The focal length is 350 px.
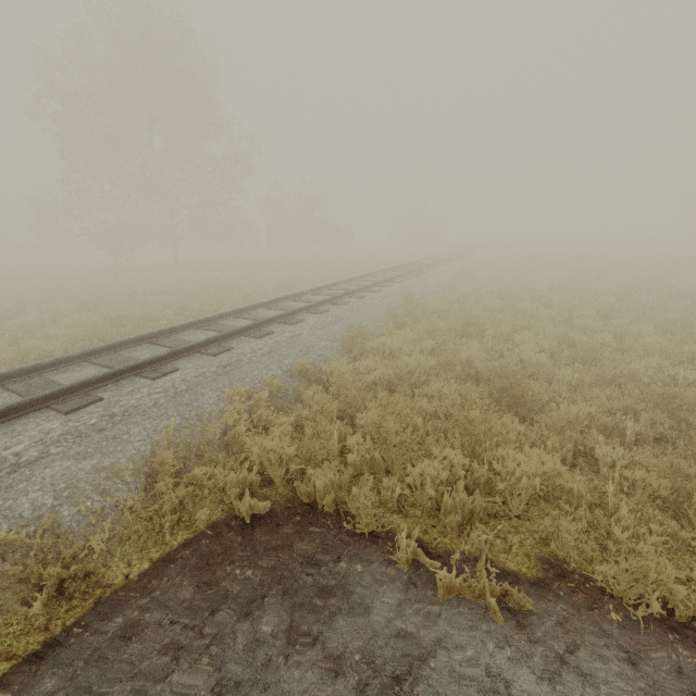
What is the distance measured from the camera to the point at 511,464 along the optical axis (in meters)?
3.57

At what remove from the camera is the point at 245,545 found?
3441 millimetres

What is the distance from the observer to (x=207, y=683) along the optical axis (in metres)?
2.43

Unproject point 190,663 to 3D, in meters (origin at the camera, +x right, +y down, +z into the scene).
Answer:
(-1.15, 2.30, 2.54)

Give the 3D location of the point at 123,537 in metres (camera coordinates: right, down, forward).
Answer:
(-2.18, 1.85, 3.38)

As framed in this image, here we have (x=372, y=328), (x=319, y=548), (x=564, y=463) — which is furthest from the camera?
(x=372, y=328)

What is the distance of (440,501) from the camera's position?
152 inches

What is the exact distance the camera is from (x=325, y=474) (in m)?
3.98

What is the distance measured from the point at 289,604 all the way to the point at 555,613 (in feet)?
7.04

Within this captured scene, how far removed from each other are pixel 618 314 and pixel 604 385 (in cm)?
548

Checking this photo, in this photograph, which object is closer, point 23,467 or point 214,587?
point 214,587

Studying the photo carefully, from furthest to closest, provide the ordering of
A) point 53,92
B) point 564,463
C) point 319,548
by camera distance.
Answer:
point 53,92, point 564,463, point 319,548

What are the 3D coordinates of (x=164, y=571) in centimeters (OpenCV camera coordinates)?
(-169, 206, 321)

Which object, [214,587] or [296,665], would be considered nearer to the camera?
[296,665]

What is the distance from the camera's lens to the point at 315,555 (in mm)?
3324

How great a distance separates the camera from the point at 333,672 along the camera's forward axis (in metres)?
2.47

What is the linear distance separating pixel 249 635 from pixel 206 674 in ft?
1.14

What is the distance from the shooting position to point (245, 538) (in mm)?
3510

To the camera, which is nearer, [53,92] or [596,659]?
[596,659]

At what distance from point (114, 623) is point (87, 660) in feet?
0.83

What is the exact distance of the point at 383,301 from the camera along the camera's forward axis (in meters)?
11.8

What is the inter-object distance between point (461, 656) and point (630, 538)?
180 cm

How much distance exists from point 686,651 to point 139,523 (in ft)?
15.4
